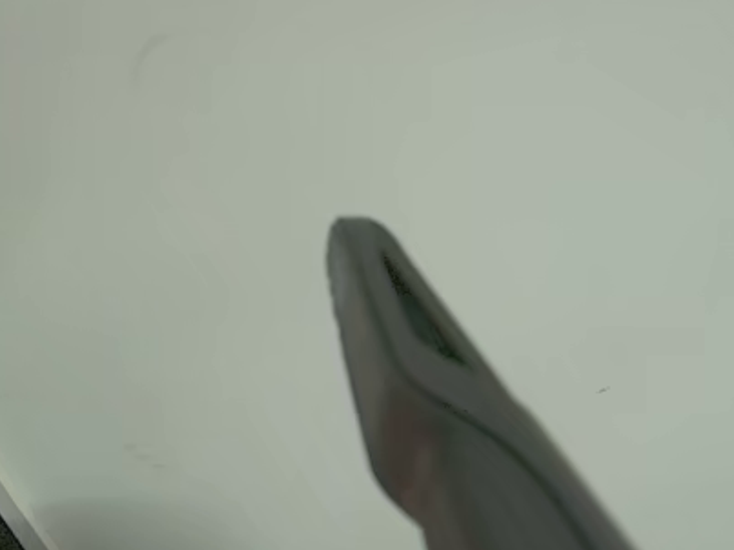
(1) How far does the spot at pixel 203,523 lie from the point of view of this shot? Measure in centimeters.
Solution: Maybe 87.1 centimeters.
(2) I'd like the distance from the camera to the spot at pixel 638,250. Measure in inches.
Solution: 28.9 inches or so.
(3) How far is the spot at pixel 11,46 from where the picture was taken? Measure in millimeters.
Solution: That's 580 millimeters.
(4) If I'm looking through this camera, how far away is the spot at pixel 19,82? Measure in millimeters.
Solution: Its depth is about 597 millimeters.
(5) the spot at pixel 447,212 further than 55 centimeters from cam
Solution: Yes.
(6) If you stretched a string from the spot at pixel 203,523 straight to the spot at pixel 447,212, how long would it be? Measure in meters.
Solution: I get 0.396 meters.
